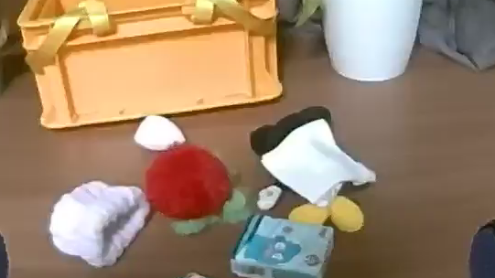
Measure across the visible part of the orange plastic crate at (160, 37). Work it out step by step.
True size ≈ 27.9 cm
Edges: (27, 55), (276, 23)
Size in pixels = √((276 - 27)² + (55 - 23)²) = 251 px
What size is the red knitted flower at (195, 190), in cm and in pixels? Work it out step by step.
True size ≈ 7.3 cm
Edges: (152, 159), (221, 209)
Size in pixels = √((221 - 152)² + (209 - 159)²) = 85 px
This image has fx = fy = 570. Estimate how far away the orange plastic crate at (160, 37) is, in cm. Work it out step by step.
Depth = focal length × true size / size in pixels = 570 × 27.9 / 251 = 63.4 cm
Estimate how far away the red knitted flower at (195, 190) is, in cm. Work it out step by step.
Depth = focal length × true size / size in pixels = 570 × 7.3 / 85 = 49.0 cm
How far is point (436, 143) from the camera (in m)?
0.57
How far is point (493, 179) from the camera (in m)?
0.51
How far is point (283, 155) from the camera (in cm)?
50.3
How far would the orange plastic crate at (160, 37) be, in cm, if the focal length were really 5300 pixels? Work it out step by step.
Depth = focal length × true size / size in pixels = 5300 × 27.9 / 251 = 589.1 cm
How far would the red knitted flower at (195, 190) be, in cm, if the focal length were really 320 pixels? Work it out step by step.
Depth = focal length × true size / size in pixels = 320 × 7.3 / 85 = 27.5 cm
